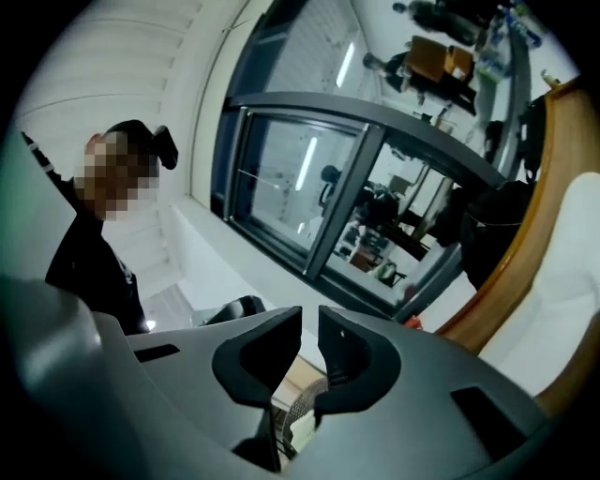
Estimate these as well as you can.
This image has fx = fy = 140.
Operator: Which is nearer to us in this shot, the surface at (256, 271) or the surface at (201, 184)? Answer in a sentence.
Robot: Checking the surface at (256, 271) against the surface at (201, 184), the one with less depth is the surface at (256, 271).
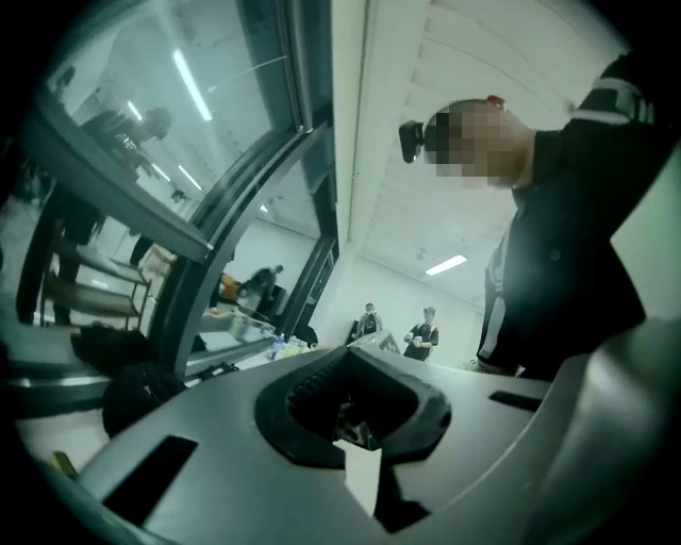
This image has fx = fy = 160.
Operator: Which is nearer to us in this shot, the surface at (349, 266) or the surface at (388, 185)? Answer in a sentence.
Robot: Checking the surface at (349, 266) against the surface at (388, 185), the one with less depth is the surface at (388, 185).
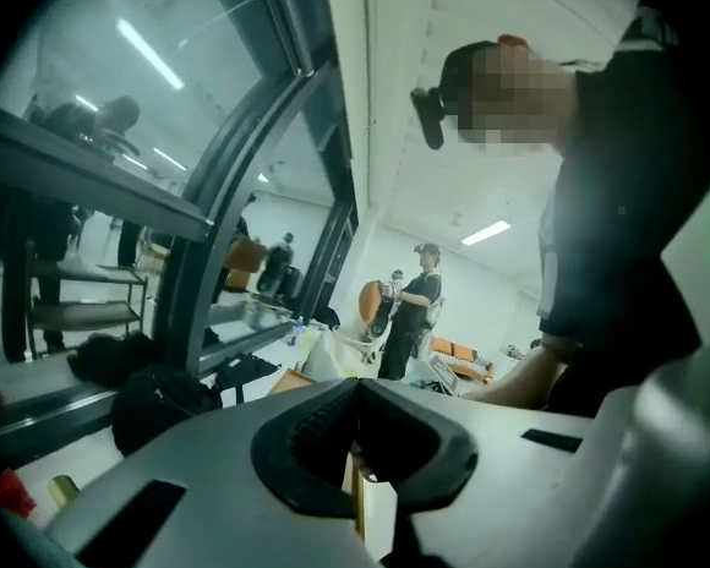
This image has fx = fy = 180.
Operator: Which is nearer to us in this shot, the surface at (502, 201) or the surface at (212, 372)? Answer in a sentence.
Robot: Checking the surface at (502, 201) against the surface at (212, 372), the one with less depth is the surface at (212, 372).
